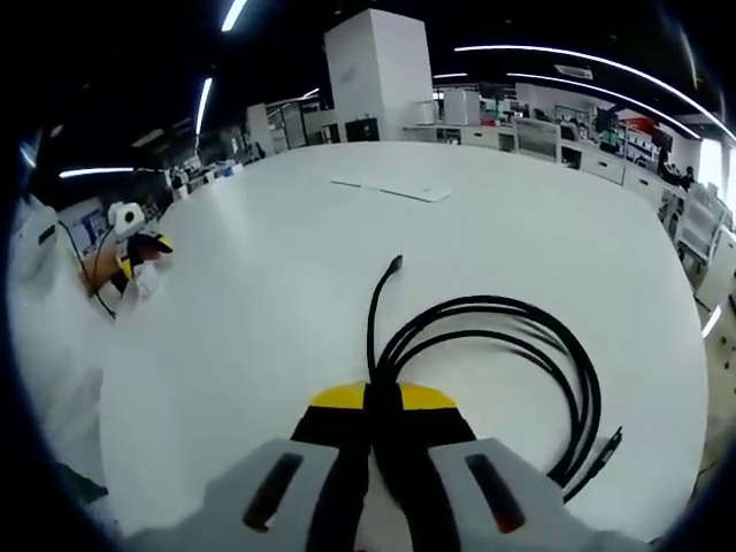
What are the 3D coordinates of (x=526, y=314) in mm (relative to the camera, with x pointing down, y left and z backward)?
(27, -107, -156)

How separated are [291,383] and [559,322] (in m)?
0.194

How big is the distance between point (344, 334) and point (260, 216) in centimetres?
37.1

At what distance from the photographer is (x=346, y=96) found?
2.671 m

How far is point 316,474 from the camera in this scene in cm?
4.6

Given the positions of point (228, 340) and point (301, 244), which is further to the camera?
point (301, 244)

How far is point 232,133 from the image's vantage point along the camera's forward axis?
428.9 cm

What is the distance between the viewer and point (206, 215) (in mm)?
564

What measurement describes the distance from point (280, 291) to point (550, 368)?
0.243 meters

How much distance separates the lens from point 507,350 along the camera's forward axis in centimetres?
14.5

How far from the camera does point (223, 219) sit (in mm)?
481

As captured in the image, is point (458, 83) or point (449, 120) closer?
point (449, 120)

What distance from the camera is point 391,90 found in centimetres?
233.3

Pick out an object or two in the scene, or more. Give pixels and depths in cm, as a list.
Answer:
- free plug (397, 263): 23.0 cm
- white counter (265, 288): 23.6 cm

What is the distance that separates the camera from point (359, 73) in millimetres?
2296

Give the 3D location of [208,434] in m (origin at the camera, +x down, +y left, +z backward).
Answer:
(0.109, 0.121, -0.109)

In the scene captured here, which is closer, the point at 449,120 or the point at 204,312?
the point at 204,312

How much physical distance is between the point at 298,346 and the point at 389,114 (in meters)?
3.097
